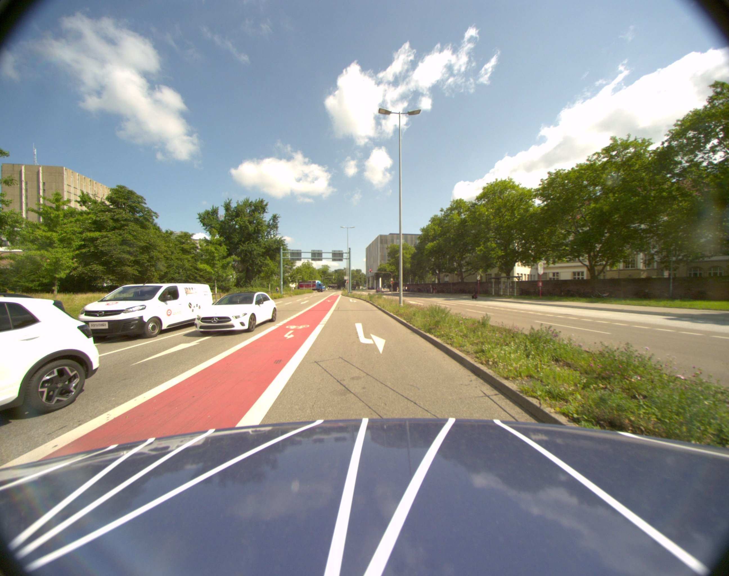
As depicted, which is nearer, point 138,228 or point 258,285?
point 138,228

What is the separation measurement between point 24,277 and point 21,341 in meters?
33.4

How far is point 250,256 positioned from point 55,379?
45.1 m

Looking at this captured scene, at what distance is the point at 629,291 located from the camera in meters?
28.1

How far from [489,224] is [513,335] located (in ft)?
114

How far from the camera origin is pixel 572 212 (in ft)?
108

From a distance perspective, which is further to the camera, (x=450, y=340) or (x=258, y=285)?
(x=258, y=285)

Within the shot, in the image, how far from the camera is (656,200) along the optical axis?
2629 centimetres

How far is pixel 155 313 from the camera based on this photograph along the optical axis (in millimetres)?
8657

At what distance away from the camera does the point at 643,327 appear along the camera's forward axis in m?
9.96

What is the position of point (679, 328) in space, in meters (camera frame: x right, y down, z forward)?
(11.90, 1.44, 9.73)

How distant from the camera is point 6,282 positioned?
895 inches

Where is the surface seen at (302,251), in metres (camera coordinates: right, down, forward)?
(-10.02, -6.29, 40.55)

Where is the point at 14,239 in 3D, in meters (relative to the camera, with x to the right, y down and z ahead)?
(-21.08, -3.06, 15.36)

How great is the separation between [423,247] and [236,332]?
44.5m

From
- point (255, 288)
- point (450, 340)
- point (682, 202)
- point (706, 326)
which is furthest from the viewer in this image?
point (255, 288)

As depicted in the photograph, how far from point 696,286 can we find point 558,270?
125 ft

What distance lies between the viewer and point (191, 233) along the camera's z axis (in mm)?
43477

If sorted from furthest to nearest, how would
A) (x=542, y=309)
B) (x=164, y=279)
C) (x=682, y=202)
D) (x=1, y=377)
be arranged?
1. (x=164, y=279)
2. (x=682, y=202)
3. (x=542, y=309)
4. (x=1, y=377)

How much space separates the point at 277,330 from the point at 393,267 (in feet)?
223

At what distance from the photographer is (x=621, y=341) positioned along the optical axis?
6859mm

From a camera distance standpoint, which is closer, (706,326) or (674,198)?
(706,326)

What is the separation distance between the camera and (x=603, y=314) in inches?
564
